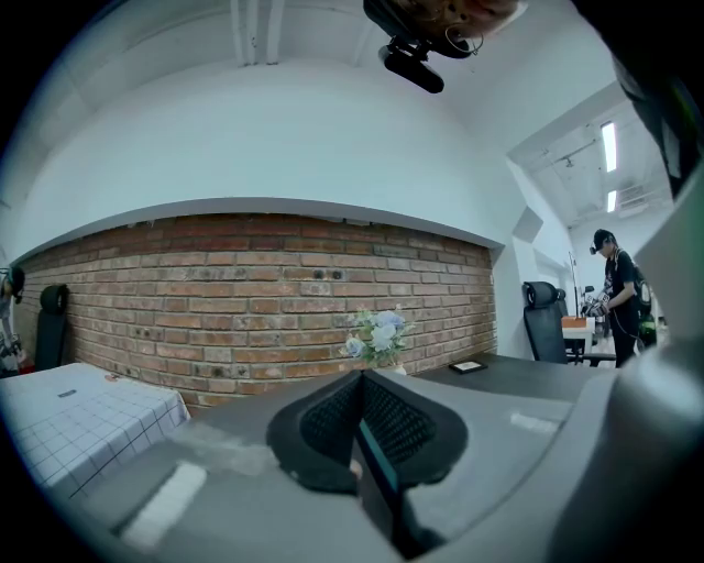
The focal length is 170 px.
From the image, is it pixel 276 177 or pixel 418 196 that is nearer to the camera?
pixel 276 177

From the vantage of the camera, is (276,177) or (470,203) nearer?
(276,177)

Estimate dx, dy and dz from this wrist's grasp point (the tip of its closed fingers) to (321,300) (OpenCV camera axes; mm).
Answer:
(-128, 10, 483)

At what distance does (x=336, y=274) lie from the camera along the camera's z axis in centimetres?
62.3

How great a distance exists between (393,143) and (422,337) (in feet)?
3.002

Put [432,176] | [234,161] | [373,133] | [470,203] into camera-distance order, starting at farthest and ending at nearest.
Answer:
[470,203]
[432,176]
[373,133]
[234,161]

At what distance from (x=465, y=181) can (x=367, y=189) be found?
0.682 metres

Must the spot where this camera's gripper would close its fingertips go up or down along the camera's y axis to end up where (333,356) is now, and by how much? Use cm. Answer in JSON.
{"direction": "down", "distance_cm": 21.6}

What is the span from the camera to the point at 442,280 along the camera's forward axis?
2.556 feet

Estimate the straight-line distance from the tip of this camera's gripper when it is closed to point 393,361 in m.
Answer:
0.440

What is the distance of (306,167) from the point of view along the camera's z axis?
0.495 metres

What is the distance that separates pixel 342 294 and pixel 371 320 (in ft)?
0.576

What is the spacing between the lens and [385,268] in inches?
27.18

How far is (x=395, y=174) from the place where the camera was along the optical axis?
604 millimetres

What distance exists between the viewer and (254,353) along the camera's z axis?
0.496 metres

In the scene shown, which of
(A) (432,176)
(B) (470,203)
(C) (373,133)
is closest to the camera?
(C) (373,133)

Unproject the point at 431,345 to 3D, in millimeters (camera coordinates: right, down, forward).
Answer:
(359, 292, 707)

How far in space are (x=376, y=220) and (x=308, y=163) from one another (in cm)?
33.6

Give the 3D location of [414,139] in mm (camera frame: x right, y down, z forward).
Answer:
(316, -771, 689)

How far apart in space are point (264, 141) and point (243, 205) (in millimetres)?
272

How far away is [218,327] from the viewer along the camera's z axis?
1.540 ft

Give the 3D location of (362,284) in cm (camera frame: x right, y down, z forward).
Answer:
(3.1, 0.3, 64.9)

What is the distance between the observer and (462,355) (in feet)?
2.484

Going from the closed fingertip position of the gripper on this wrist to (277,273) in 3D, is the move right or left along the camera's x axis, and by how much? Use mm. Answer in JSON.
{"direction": "left", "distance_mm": 282}

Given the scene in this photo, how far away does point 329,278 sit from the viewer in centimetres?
61.2

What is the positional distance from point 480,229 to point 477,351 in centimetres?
69.4

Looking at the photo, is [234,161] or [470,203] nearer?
[234,161]
